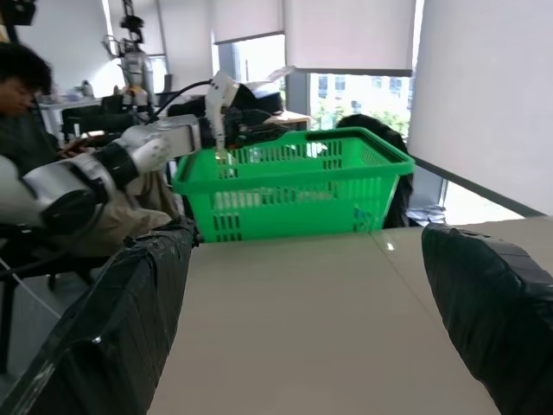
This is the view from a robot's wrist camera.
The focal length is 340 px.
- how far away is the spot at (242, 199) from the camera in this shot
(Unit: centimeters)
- 55.1 centimeters
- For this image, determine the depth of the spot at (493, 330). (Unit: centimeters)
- 6.9 centimeters
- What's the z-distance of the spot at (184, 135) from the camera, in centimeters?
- 46.6 centimeters
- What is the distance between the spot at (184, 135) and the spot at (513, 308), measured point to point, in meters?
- 0.451 meters
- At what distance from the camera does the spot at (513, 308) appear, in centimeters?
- 6.4 centimeters
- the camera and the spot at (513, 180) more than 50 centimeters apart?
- Yes
